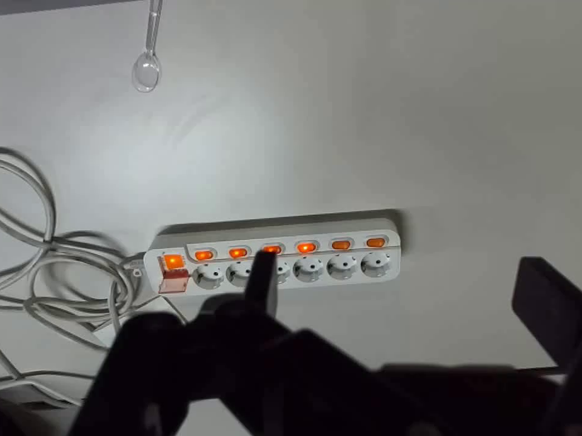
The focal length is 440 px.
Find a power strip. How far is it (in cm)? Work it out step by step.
Position in the image: (288, 232)
Edges: (142, 264), (403, 243)
Apparent size = √((403 − 142)² + (264 − 243)²) = 262 px
Actual size ≈ 32.0 cm
Depth = focal length × actual size / apparent size = 440 × 32.0 / 262 = 53.7 cm
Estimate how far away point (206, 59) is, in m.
0.47
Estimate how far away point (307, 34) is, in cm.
45.5
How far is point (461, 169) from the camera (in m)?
0.53
